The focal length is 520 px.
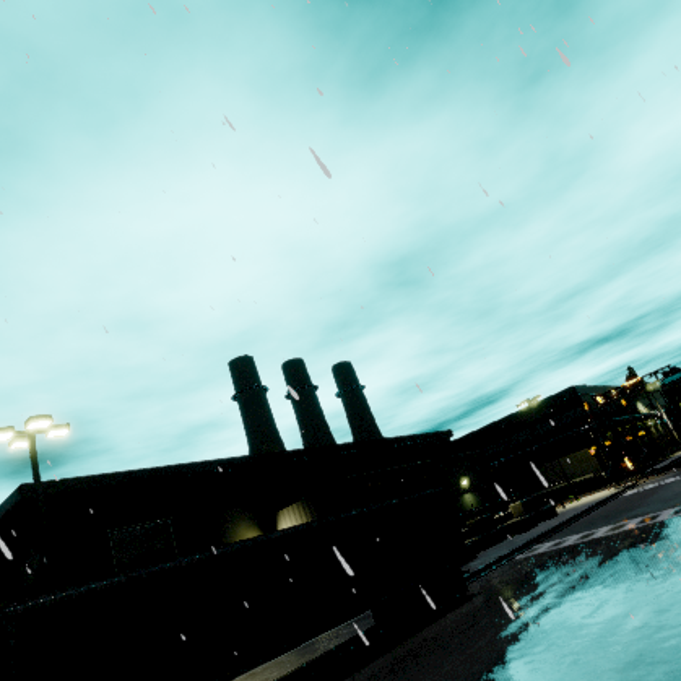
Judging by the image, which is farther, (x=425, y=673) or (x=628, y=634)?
(x=425, y=673)

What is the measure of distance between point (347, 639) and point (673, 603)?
419 inches

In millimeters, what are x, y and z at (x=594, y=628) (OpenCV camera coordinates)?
(5084, 5850, 10408)

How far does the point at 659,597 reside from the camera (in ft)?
36.1

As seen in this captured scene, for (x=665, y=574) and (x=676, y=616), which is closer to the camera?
(x=676, y=616)

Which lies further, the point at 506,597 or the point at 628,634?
the point at 506,597

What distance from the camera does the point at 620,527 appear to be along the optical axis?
2332 centimetres

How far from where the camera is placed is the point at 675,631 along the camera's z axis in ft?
28.8

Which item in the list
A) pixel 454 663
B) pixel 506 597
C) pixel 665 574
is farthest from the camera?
pixel 506 597

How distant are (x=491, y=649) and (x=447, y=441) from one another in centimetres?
4492

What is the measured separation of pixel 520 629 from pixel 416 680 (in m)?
2.90

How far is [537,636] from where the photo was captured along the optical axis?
11165 millimetres

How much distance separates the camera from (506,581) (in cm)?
1960

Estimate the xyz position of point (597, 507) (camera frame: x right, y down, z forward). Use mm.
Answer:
(17551, 11690, 35912)

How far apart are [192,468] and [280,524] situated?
6995 millimetres

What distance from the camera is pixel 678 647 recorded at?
8054 mm

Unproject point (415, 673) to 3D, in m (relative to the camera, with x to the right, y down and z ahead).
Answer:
(1.67, 7.59, 11.47)

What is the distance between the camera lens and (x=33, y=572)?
85.3 feet

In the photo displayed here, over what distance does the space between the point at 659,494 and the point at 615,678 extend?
2799cm

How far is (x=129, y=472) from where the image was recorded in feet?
94.2

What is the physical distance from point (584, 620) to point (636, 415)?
6478 cm

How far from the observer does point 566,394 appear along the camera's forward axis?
5880cm

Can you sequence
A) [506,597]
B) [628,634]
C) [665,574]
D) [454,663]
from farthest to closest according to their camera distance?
[506,597], [665,574], [454,663], [628,634]
